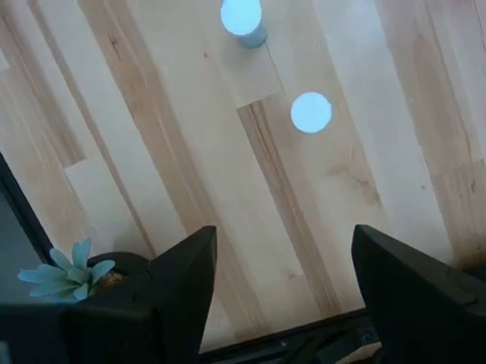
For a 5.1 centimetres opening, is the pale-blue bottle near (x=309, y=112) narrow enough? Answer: yes
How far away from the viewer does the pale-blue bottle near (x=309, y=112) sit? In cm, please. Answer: 21.5 centimetres
